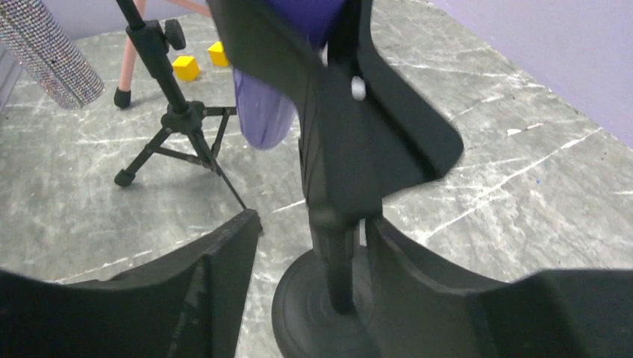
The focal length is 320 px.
between the surface at x=131, y=126 and the surface at x=261, y=110 which is further from camera
(A) the surface at x=261, y=110
(B) the surface at x=131, y=126
B
Depth estimate for the surface at x=264, y=142, please.
(A) 86mm
(B) 41mm
(C) 178mm
(D) 20mm
C
What depth does the camera see the surface at x=160, y=59 at?
(A) 249mm
(B) 55mm
(C) 117mm
(D) 530mm
A
At what distance from the camera does the surface at x=14, y=110 appear?
(A) 463mm
(B) 323mm
A
Please report the distance between the lens and the surface at x=234, y=130.
(A) 624mm
(B) 974mm
(C) 399mm
C
What depth does the camera see the surface at x=164, y=223 at?
(A) 495mm
(B) 322mm
B
What's the spatial distance between the surface at x=14, y=110 and the surface at x=234, y=130?
(A) 168mm
(B) 343mm
B
